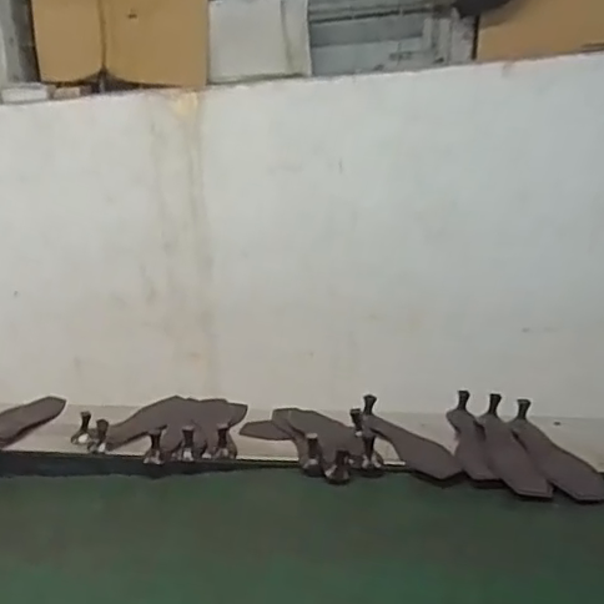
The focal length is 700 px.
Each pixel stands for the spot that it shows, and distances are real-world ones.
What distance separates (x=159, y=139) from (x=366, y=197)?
57.5cm

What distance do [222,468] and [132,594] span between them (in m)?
0.347

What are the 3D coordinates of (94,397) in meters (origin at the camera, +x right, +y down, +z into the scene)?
(-0.652, 0.301, 2.100)

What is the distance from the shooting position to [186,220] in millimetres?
2004

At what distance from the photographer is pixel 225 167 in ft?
6.436

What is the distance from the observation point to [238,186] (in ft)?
6.491

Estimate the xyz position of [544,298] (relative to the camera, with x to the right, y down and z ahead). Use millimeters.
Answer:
(600, 14, 1923)

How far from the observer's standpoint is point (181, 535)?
0.944 metres

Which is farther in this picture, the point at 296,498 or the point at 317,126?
the point at 317,126

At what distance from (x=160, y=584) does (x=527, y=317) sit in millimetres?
1359

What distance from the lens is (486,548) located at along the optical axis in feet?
2.859

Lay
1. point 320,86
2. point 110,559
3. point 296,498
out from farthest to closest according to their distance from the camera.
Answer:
point 320,86
point 296,498
point 110,559

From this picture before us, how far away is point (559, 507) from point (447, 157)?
1.072m

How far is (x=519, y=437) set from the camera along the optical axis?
1.169 m

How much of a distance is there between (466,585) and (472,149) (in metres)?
1.283

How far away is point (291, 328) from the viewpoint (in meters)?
2.074

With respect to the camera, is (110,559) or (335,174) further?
(335,174)

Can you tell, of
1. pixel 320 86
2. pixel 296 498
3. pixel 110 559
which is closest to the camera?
pixel 110 559

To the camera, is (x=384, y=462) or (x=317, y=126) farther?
(x=317, y=126)

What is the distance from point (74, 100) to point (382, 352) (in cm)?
109.9

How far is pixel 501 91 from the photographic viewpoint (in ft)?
5.988

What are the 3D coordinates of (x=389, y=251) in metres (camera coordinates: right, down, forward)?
(0.221, -0.117, 1.990)

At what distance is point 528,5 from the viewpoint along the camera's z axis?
184.7 cm
